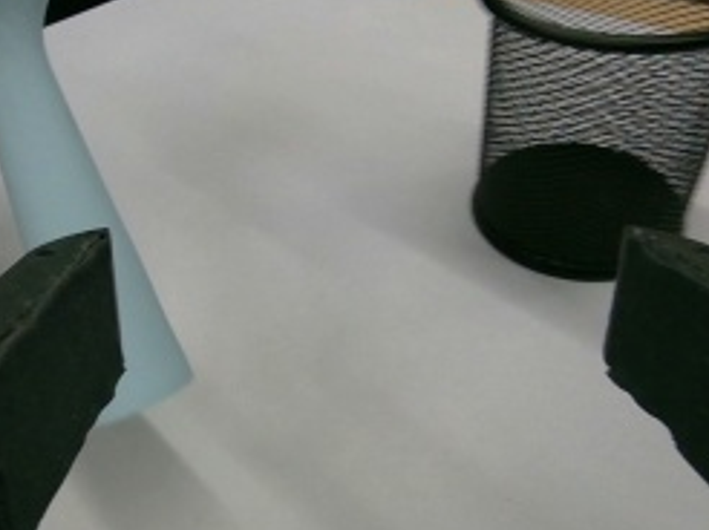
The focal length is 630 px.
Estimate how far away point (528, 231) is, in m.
0.235
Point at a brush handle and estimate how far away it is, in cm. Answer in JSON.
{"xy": [61, 203], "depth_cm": 15.4}
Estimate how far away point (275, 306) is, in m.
0.241
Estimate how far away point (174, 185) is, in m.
0.310
